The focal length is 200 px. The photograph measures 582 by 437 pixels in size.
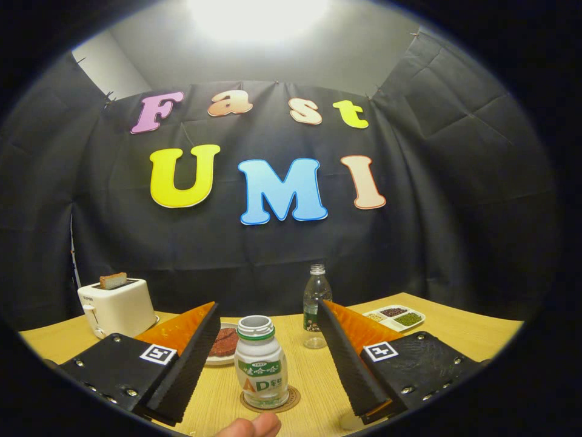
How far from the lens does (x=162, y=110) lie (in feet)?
2.431

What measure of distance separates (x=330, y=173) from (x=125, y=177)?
3.005ft

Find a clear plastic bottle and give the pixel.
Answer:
(314, 300)

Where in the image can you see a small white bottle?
(260, 365)

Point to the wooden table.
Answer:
(313, 376)

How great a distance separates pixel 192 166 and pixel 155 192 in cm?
19.9

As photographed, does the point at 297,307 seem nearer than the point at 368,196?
Yes

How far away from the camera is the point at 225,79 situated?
91.8 cm

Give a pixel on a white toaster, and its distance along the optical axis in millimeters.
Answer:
[117, 308], 246 millimeters

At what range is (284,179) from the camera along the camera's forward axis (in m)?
0.813

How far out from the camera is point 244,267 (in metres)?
0.695

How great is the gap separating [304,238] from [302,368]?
559 millimetres

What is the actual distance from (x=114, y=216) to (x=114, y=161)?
0.313 meters

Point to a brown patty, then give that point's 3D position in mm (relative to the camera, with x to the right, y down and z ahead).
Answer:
[224,342], at (-128, 286, 309)

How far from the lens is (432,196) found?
808 millimetres

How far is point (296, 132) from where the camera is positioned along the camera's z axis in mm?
887

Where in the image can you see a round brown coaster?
(291, 400)

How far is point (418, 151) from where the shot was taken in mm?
866

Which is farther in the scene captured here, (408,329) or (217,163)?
(217,163)

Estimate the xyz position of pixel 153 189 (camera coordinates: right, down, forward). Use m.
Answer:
(-0.554, -0.145, 0.660)

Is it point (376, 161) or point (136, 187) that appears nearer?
point (136, 187)

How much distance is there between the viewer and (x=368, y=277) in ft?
2.604

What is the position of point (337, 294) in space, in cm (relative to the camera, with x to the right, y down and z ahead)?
(20.1, 35.3, 75.3)
